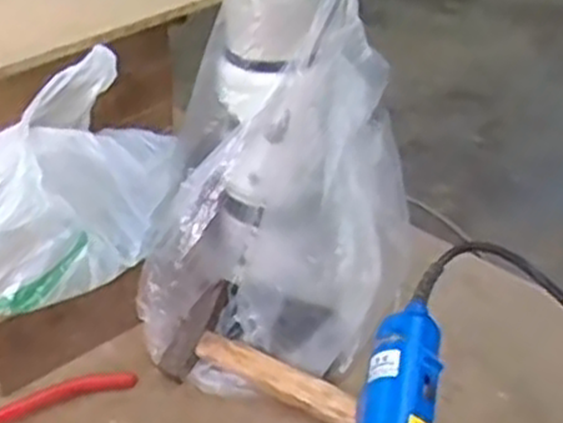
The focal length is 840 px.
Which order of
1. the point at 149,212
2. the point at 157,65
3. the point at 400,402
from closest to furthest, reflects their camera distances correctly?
the point at 400,402 → the point at 149,212 → the point at 157,65

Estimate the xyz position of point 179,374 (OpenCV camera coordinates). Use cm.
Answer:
(-7.0, 11.2, 57.6)

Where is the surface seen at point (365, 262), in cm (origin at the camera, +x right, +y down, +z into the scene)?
(5.5, 3.4, 55.3)

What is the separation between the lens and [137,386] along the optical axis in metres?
0.58

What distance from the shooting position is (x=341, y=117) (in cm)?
53.4

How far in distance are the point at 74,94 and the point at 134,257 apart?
11.8 cm

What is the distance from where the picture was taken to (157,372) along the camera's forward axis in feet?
1.91

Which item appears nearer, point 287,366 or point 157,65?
point 287,366

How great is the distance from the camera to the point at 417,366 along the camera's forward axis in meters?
0.49

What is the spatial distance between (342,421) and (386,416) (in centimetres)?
7.5

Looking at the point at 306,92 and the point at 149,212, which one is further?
the point at 149,212

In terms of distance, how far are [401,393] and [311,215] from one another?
0.14 m

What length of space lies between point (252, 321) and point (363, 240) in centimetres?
9.3

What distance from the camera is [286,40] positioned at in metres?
0.53

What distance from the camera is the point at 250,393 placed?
22.06 inches

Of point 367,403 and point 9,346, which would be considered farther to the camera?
point 9,346

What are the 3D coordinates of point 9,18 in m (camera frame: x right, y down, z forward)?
(-0.200, -0.142, 0.618)

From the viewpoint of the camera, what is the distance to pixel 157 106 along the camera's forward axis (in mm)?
694

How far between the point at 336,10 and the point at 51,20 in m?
0.22

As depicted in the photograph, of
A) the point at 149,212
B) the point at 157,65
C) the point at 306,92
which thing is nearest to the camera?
the point at 306,92

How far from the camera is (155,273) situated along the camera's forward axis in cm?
57.3

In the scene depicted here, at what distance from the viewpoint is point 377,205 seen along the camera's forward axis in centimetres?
56.8

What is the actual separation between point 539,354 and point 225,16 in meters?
0.33
